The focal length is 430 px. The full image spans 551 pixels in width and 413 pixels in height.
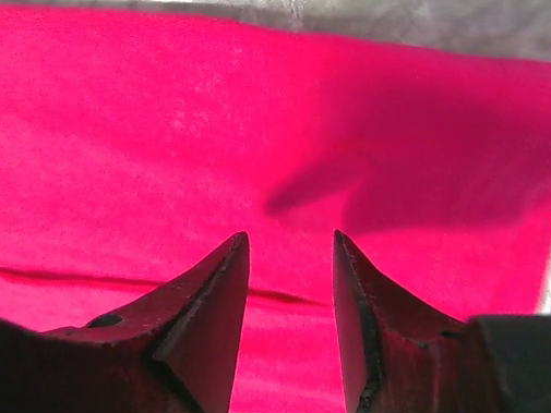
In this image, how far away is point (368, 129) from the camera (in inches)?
4.90

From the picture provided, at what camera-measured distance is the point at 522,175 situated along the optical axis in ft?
0.410

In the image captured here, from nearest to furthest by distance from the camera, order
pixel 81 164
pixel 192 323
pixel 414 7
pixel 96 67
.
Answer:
1. pixel 192 323
2. pixel 414 7
3. pixel 96 67
4. pixel 81 164

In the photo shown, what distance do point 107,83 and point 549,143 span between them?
0.133 meters

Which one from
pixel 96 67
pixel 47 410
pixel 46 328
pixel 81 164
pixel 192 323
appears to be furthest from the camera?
pixel 46 328

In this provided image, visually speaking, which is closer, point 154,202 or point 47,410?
point 47,410

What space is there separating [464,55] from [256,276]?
0.111 m

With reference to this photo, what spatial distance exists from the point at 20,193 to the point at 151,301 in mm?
109

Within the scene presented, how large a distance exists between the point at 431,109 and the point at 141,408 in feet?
0.326

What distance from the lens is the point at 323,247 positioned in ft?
0.527

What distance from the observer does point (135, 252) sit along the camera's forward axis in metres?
0.178

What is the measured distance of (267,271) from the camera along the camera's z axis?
0.564 ft

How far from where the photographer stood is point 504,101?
111 mm

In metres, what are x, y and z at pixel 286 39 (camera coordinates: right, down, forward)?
(0.003, -0.046, 0.115)

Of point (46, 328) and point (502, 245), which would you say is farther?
point (46, 328)

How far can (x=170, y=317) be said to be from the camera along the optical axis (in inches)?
3.10

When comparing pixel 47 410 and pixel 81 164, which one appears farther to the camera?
pixel 81 164

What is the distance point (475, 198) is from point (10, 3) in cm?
15.8

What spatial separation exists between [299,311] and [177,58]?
112 millimetres

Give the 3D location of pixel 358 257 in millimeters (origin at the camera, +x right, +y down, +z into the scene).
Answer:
(23, 14, 117)

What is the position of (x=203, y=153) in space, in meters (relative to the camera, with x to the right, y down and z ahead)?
(-0.024, -0.018, 0.143)

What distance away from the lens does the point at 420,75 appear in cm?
11.1

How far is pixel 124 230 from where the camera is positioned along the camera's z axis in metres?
0.171
